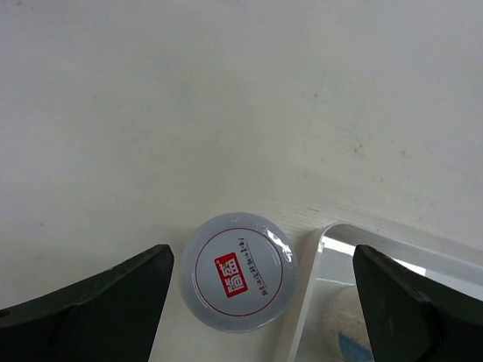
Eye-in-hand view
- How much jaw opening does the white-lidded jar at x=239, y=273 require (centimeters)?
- Approximately 5.9 cm
